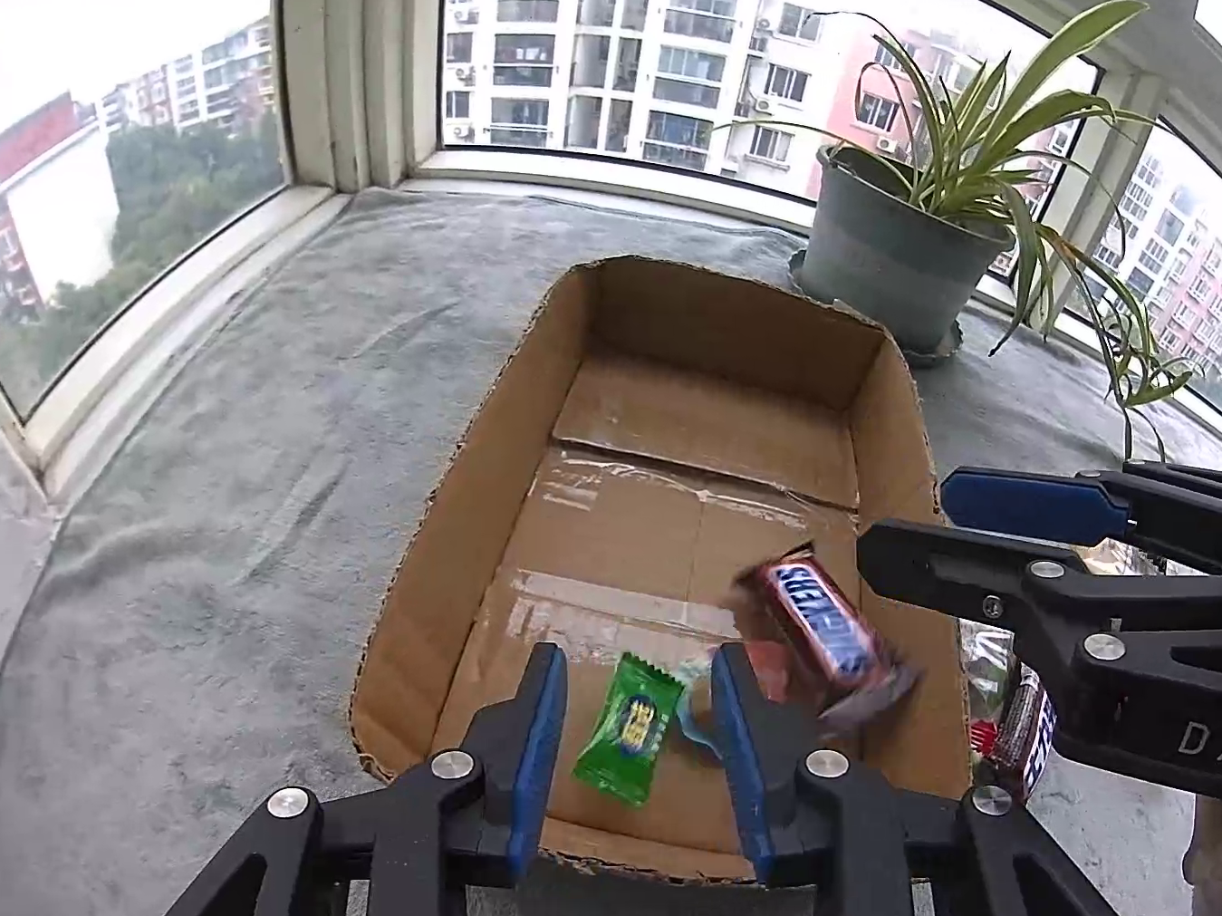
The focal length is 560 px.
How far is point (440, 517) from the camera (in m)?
0.161
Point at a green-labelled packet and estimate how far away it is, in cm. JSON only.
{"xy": [616, 761], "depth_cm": 15.1}
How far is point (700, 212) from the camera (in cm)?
45.8
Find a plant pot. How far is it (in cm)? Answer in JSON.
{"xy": [903, 266], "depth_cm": 29.7}
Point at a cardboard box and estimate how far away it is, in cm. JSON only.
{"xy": [677, 426], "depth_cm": 27.1}
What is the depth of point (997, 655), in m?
0.187
